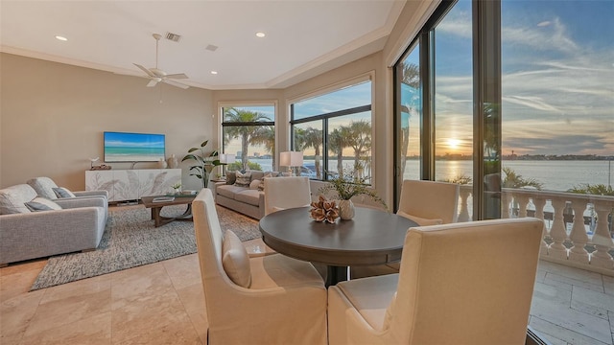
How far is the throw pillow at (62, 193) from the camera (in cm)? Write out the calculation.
Opposite edges: (51, 188), (75, 197)
Physical span ≈ 39.0 cm
Span in pixels = √((75 − 51)² + (197 − 188)²) = 26 px
Focal length ≈ 250 px
Depth = focal length × physical span / span in pixels = 250 × 39.0 / 26 = 375.0 cm
